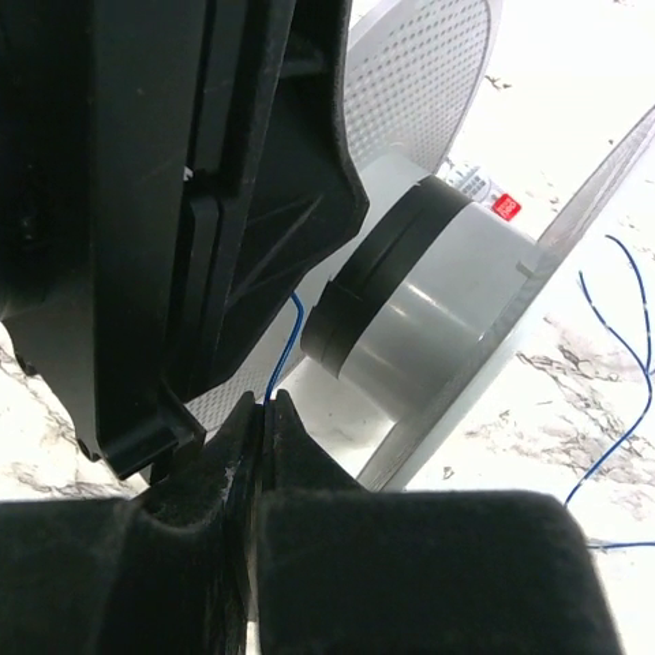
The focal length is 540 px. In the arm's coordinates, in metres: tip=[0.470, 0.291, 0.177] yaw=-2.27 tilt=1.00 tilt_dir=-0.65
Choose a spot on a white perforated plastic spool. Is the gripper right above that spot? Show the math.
White perforated plastic spool: pixel (416, 57)
Spot straight below the gripper: (307, 401)
Error right in the picture ~ 0.042 m
Error up in the picture ~ 0.087 m
Picture right, in the arm's axes = (cos(yaw), sin(yaw)) = (cos(-2.27), sin(-2.27)) = (-0.644, -0.765)
Picture up, in the arm's axes = (-sin(yaw), cos(yaw)) = (0.765, -0.644)
Move = error right * picture right + error up * picture up = 0.042 * (-0.644, -0.765) + 0.087 * (0.765, -0.644) = (0.040, -0.088) m
Goal = tip + move = (0.470, 0.291) + (0.040, -0.088) = (0.510, 0.203) m
Distance to move = sqrt(0.040**2 + (-0.088)**2) = 0.097 m
Lined up (within 0.02 m)? 0.097 >= 0.02, so no
